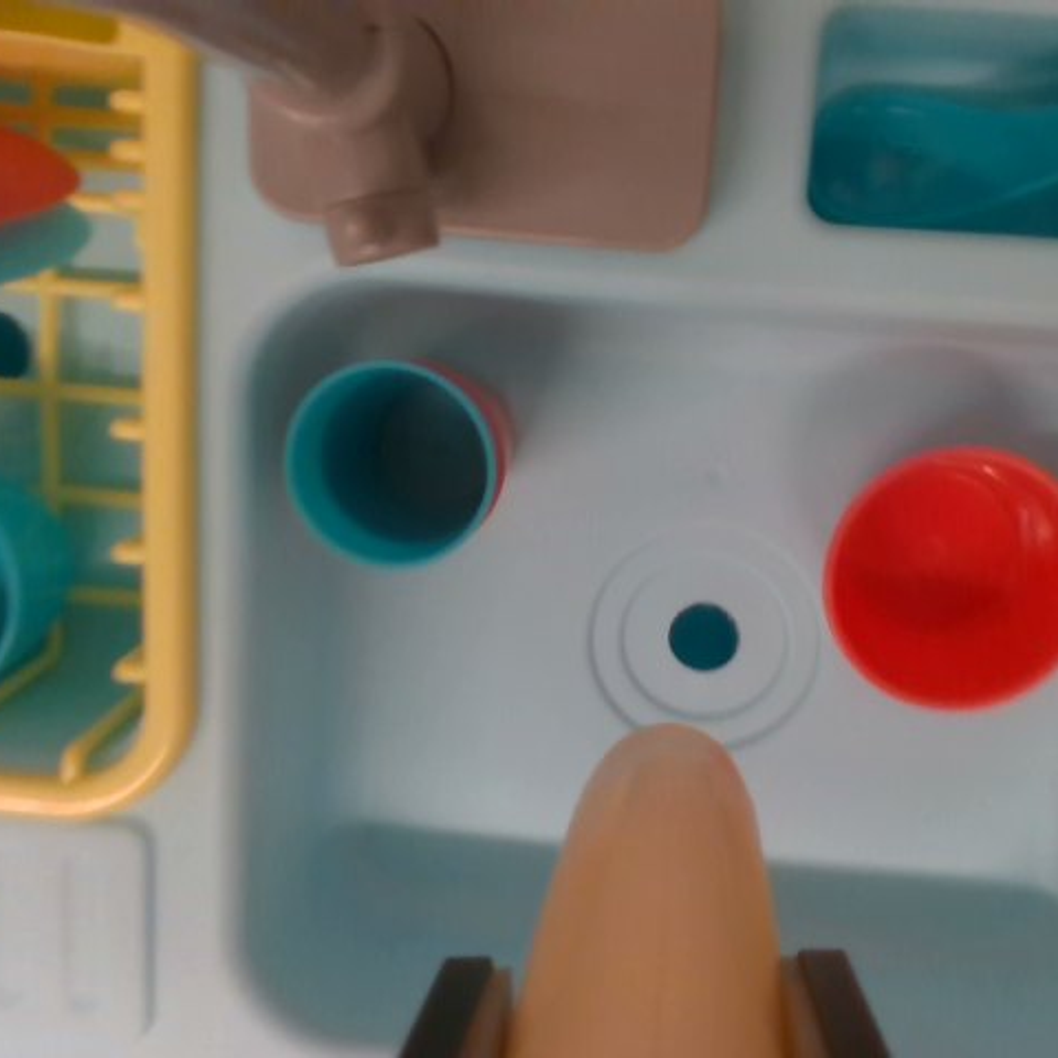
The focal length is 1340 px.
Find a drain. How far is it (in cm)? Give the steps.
Position in the image: (704, 638)
Endpoints: (679, 612), (729, 662)
Size in pixels = √((729 − 679)² + (662 − 612)²) = 71 px
True size ≈ 1.8 cm
Depth = focal length × true size / size in pixels = 1340 × 1.8 / 71 = 34.0 cm
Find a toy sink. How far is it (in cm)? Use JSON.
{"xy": [351, 926], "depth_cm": 33.4}
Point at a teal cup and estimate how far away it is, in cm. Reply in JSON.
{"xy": [391, 463], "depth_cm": 32.1}
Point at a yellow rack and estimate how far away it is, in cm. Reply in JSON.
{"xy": [155, 441], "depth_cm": 26.4}
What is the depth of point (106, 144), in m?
0.295
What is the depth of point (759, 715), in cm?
34.5
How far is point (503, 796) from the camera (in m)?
0.350
